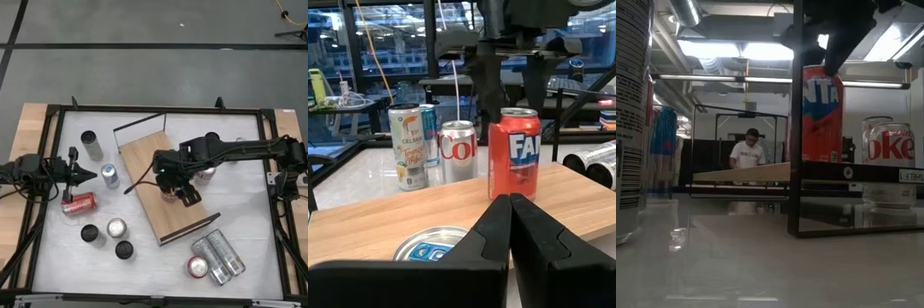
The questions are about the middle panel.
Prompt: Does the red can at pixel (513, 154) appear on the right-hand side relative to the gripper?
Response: yep

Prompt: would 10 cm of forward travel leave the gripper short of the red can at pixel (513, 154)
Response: yep

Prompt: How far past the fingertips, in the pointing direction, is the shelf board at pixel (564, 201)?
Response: 0.242 m

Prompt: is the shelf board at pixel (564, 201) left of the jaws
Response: nope

